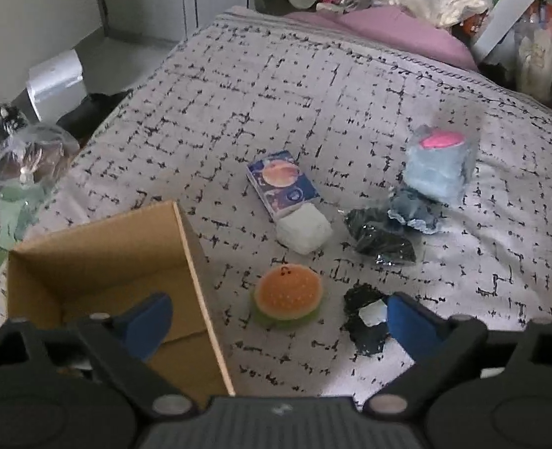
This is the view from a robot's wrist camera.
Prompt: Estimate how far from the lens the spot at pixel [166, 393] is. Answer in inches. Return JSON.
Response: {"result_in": 2.5}

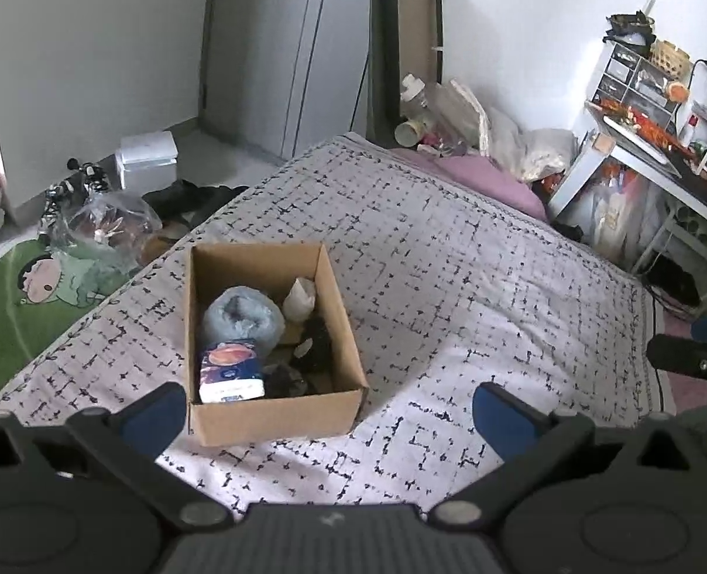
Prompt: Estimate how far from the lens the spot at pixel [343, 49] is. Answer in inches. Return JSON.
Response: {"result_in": 51.2}

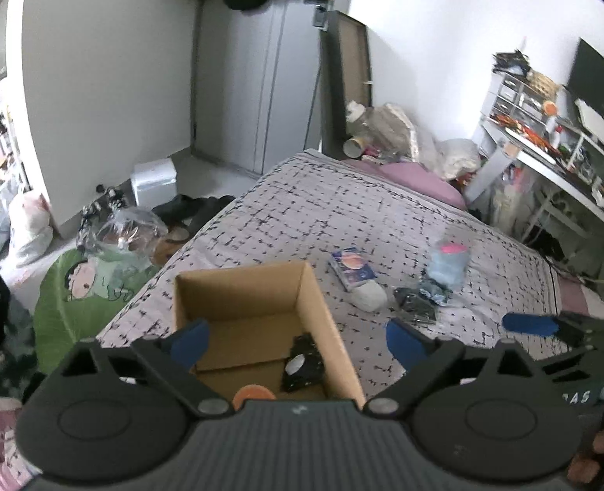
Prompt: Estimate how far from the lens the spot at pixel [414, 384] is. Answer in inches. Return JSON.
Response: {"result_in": 2.6}

